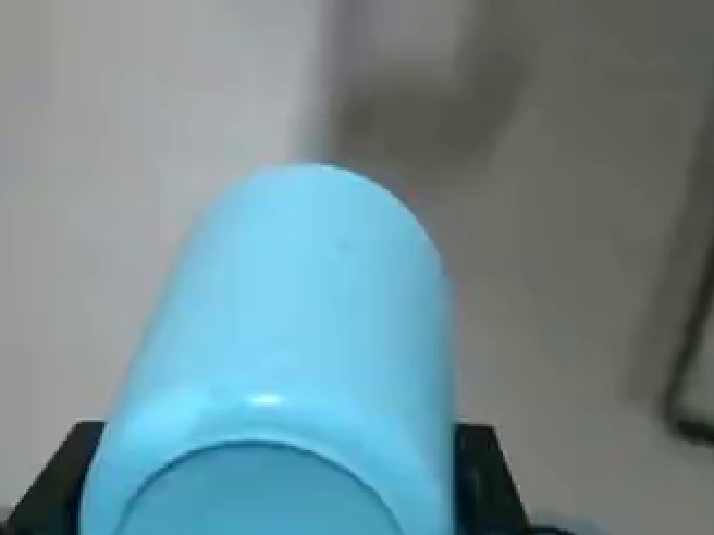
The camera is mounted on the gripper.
From where the picture was taken, the light blue cup @ column 275, row 422 is about 118 millimeters away.
Between the spot at pixel column 434, row 331 and the spot at pixel column 630, row 507, the one that lies farther from the camera is the spot at pixel column 630, row 507.
The scene depth at the spot at pixel column 530, row 314 is 334 millimeters.
In the real scene, the spot at pixel column 284, row 357 and the light blue cup @ column 275, row 422 are separated by 12 millimeters, point to point.
A straight line from the spot at pixel column 530, row 314 to the spot at pixel column 434, row 331 would be 185 millimeters long.
Between the spot at pixel column 284, row 357 and the spot at pixel column 540, row 344, the one that lies farther from the camera is the spot at pixel column 540, row 344.
The z-distance from the camera to the spot at pixel column 190, row 157 is 323 millimeters.
